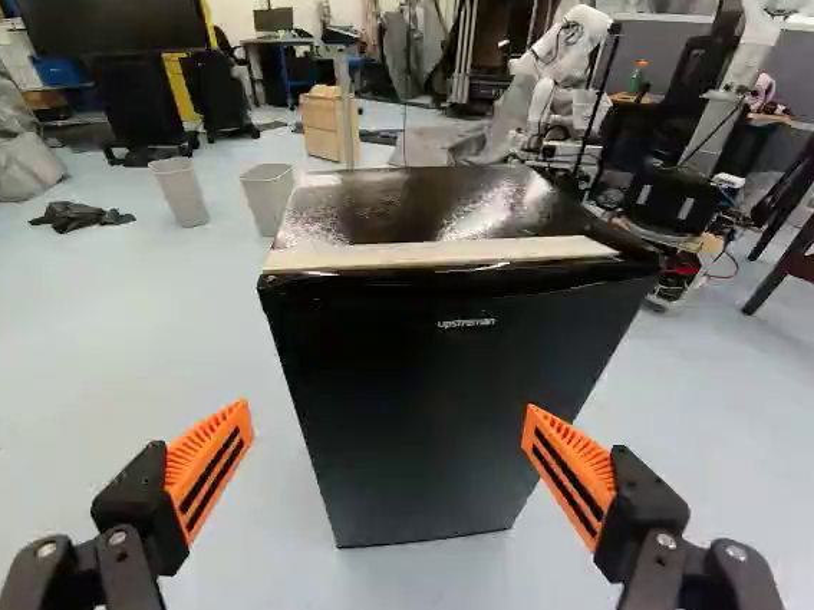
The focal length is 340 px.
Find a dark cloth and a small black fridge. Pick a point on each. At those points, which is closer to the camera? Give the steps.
Dark cloth: pixel (82, 218), depth ~ 241.3 cm
Small black fridge: pixel (450, 393), depth ~ 51.1 cm
Compare the depths: 51.1 < 241.3
Answer: small black fridge
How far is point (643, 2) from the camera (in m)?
2.624
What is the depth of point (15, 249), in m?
2.199
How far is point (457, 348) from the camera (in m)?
0.449
